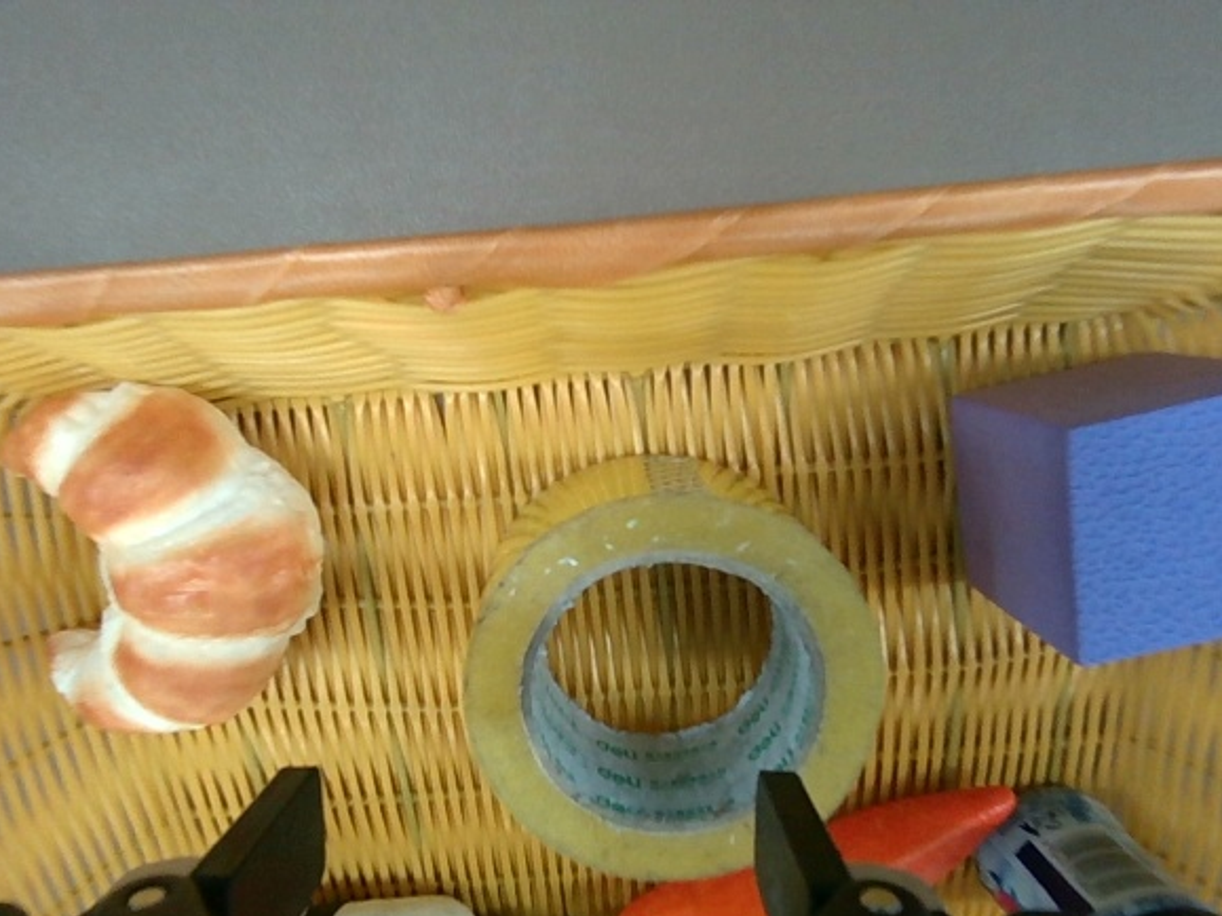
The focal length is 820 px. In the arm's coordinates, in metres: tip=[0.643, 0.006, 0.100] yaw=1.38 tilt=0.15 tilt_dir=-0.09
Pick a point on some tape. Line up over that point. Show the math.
Tape: pixel (501, 689)
Going straight down, the gripper lands at: (549, 670)
Error right in the image: about -0.011 m
Error up in the image: about 0.006 m, after correcting for the viewing angle (in raw pixels, the point is below the landing spot)
Image right, in the arm's axes = (cos(yaw), sin(yaw)) = (cos(1.38), sin(1.38)) = (0.190, 0.982)
Image up, in the arm's axes = (-sin(yaw), cos(yaw)) = (-0.982, 0.190)
Move = error right * image right + error up * image up = -0.011 * (0.190, 0.982) + 0.006 * (-0.982, 0.190) = (-0.008, -0.010) m
New position = tip + move = (0.643, 0.006) + (-0.008, -0.010) = (0.635, -0.004) m
Distance to move = sqrt((-0.008)^2 + (-0.010)^2) = 0.013 m
Already lined up (within 0.02 m)? 0.013 < 0.02, so yes
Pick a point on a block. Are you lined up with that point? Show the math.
Block: pixel (1119, 518)
Going straight down, the gripper lands at: (549, 670)
Error right in the image: about 0.134 m
Error up in the image: about 0.052 m
Image right, in the arm's axes = (cos(yaw), sin(yaw)) = (cos(1.38), sin(1.38)) = (0.190, 0.982)
Image up, in the arm's axes = (-sin(yaw), cos(yaw)) = (-0.982, 0.190)
Move = error right * image right + error up * image up = 0.134 * (0.190, 0.982) + 0.052 * (-0.982, 0.190) = (-0.026, 0.141) m
New position = tip + move = (0.643, 0.006) + (-0.026, 0.141) = (0.617, 0.147) m
Distance to move = sqrt((-0.026)^2 + 0.141^2) = 0.143 m
Lined up (within 0.02 m)? 0.143 >= 0.02, so no
